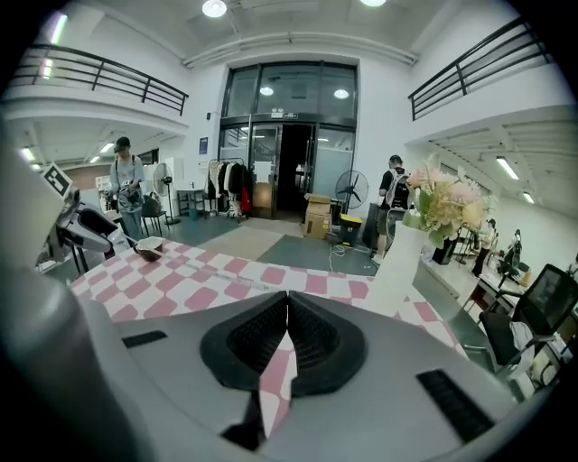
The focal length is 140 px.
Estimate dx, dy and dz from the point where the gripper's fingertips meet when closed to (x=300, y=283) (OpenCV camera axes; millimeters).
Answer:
(40, 123, 292)

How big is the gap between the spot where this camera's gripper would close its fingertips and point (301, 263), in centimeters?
179.0

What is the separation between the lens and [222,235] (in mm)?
2434

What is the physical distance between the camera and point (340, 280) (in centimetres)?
41.9

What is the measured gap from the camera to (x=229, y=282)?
0.37 metres

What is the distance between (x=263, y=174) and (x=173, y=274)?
10.895 ft

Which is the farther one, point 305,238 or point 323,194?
point 323,194

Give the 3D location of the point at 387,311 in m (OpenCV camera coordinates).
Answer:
(0.231, 0.202, 0.250)

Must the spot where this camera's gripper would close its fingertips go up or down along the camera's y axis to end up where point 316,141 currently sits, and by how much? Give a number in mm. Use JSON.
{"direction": "up", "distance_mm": 2054}

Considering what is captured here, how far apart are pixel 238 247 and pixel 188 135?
145.06 inches

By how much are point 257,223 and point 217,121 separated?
9.841 ft

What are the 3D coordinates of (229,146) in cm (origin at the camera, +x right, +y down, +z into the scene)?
(-163.2, -218.0, 325.2)

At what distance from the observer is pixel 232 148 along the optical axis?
3219mm

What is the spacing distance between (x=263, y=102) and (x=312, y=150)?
1898 millimetres

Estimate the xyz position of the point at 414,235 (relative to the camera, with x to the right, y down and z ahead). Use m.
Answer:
(0.241, 0.019, 0.208)

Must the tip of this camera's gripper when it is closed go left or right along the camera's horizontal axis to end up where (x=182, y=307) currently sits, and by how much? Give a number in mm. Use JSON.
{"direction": "left", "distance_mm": 253}

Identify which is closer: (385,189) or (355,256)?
(385,189)

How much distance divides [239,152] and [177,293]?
375.9 centimetres

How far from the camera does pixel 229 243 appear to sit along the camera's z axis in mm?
2196

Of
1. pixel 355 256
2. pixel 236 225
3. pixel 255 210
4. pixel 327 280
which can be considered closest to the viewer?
pixel 327 280

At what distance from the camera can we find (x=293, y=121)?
282.1cm

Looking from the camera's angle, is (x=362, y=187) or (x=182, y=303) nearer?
(x=182, y=303)

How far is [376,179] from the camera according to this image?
2.67m

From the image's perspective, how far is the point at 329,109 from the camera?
2.67m

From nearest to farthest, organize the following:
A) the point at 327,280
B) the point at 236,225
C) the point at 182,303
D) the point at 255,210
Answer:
the point at 182,303 < the point at 327,280 < the point at 236,225 < the point at 255,210

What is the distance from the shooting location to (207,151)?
3011mm

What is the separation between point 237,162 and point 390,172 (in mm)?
2995
